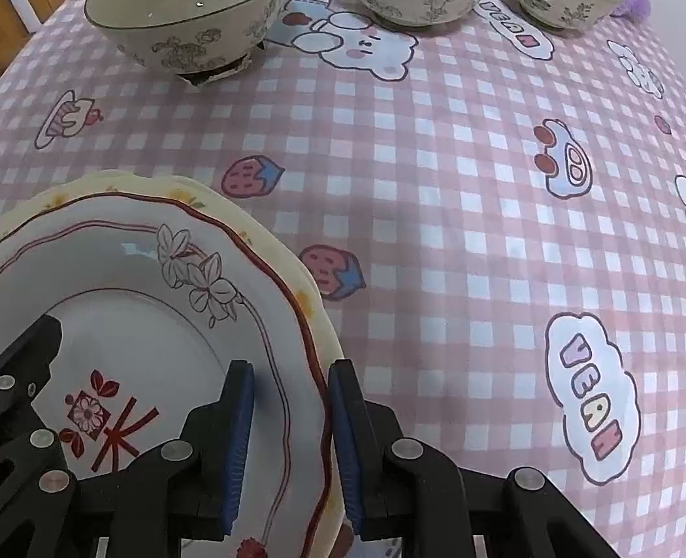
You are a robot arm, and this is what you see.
depth from camera for the point at (394, 542)
(a) 72 millimetres (b) 148 millimetres (c) 305 millimetres
-> (b)
Give the depth of the point at (93, 65) relative to the camera.
(a) 233 millimetres (b) 1074 millimetres (c) 500 millimetres
-> (a)
Looking at this photo, what's the depth of the point at (121, 438)?
(a) 130 millimetres (b) 43 millimetres (c) 75 millimetres
-> (a)
Who is nearer to the camera, the point at (396, 408) or the point at (295, 38)?
(a) the point at (396, 408) (b) the point at (295, 38)
-> (a)
